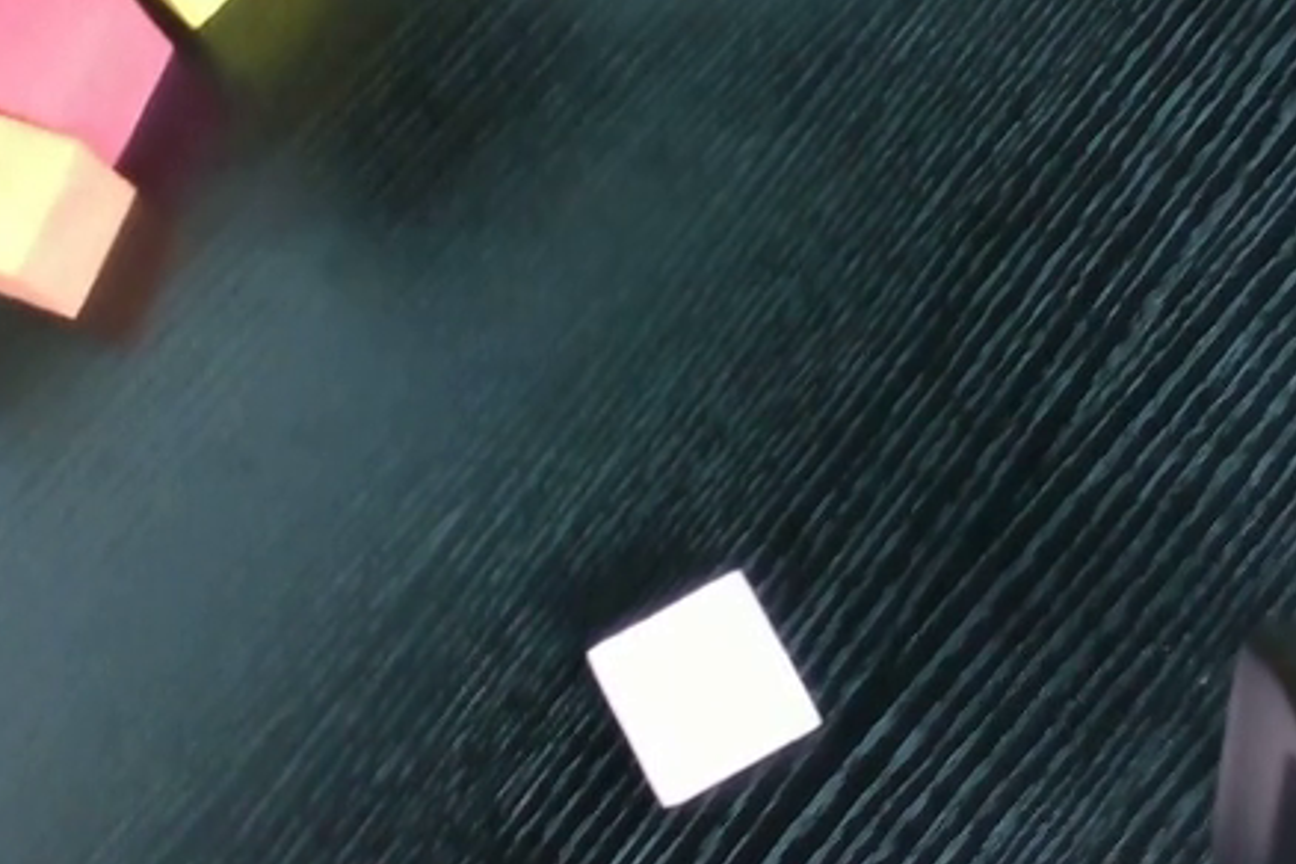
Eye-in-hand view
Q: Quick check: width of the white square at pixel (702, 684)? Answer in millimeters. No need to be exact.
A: A grasp on the white square at pixel (702, 684) requires a jaw opening of about 39 millimetres.
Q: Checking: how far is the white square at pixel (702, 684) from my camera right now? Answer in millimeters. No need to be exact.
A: The white square at pixel (702, 684) sits 384 millimetres from the camera.
